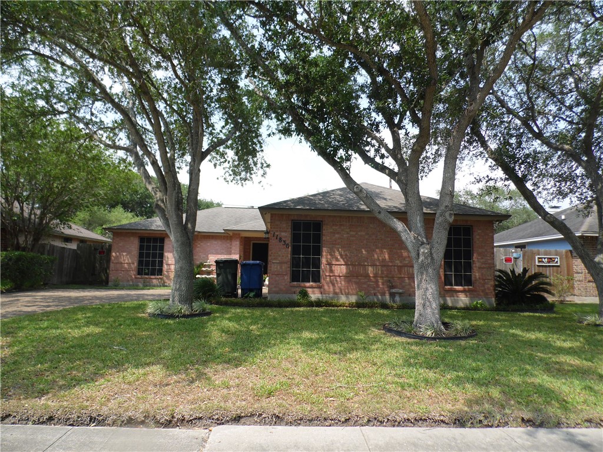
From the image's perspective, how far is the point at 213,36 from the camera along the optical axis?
8242 millimetres

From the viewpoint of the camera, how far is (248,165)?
12.0 meters

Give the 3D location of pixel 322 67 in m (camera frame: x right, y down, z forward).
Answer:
(0.50, -3.68, 8.17)

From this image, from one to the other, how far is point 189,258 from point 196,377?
4760mm

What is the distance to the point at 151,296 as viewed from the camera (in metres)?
12.6

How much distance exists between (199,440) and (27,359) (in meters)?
3.38

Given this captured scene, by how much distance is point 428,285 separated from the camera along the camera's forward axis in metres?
7.00

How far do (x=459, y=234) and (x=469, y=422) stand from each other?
9113 mm

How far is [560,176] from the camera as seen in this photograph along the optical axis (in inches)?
399

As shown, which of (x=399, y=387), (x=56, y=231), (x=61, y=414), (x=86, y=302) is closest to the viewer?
(x=61, y=414)

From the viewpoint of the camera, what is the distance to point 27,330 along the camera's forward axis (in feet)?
21.5

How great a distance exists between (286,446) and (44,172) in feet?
51.5

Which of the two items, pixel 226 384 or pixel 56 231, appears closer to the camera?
pixel 226 384

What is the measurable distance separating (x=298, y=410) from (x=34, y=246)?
1706 cm

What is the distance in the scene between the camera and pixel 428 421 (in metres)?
3.45

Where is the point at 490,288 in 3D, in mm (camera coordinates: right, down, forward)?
(6100, 2027, 11406)

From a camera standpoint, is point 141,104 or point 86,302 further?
point 86,302

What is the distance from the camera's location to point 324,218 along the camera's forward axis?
451 inches

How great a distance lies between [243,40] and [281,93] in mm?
1746

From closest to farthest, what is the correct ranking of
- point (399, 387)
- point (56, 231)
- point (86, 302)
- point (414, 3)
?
1. point (399, 387)
2. point (414, 3)
3. point (86, 302)
4. point (56, 231)

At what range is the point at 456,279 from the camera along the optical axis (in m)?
11.6

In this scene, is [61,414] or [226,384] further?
[226,384]

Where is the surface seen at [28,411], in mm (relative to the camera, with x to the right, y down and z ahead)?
(-2660, 1811, 3439)
